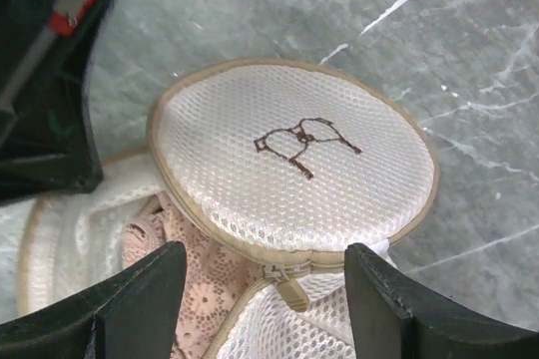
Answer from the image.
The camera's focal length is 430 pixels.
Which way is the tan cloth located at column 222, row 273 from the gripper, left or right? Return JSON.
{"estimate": "left"}

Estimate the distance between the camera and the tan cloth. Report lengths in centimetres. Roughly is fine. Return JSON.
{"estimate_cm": 21}

